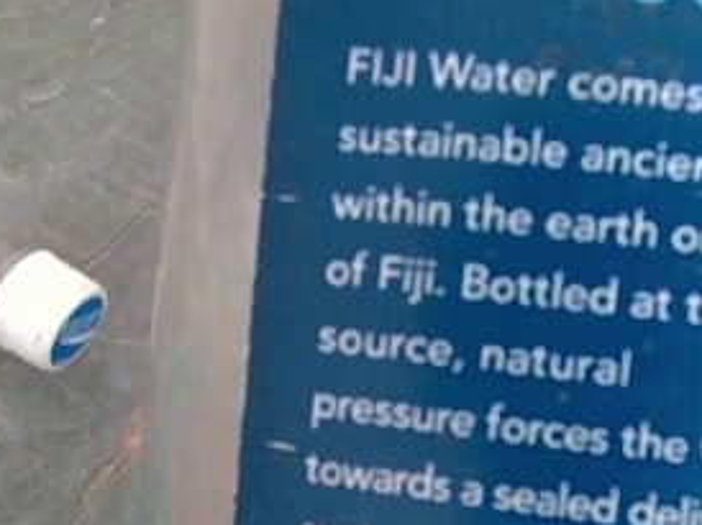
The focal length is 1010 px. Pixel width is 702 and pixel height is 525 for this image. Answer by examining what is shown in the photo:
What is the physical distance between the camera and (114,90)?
0.40 metres

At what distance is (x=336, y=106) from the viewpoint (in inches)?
1.94

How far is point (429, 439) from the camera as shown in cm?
4.6

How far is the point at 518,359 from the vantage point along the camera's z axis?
46 millimetres

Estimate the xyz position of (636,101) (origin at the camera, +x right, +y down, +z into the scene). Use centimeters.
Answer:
(1.3, -0.7, 4.6)

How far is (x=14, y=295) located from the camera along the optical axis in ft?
0.98

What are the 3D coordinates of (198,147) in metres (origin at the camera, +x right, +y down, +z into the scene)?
(-0.008, -0.006, 0.056)

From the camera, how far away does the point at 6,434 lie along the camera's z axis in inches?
12.72

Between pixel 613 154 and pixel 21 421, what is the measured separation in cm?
30.7

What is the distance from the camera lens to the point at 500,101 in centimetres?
4.7

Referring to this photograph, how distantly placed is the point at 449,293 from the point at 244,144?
1.3 centimetres

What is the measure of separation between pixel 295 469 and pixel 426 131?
0.68 inches

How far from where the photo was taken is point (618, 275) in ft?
0.15

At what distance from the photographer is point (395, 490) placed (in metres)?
0.05

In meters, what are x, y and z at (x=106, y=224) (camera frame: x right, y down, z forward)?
(-0.084, -0.012, 0.369)
